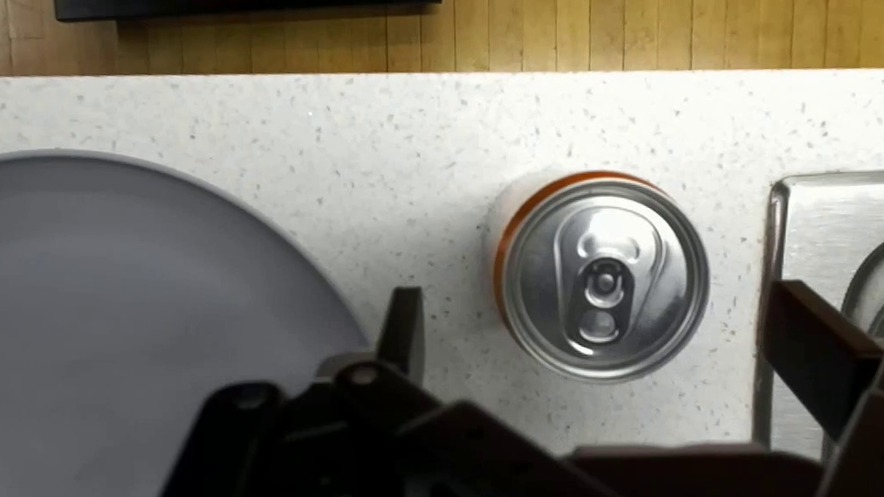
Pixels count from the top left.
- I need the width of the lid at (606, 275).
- about 5.3 cm
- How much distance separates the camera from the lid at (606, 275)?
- about 16.3 cm
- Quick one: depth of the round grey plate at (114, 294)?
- about 26.3 cm
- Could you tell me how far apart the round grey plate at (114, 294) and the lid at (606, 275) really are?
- about 20.8 cm
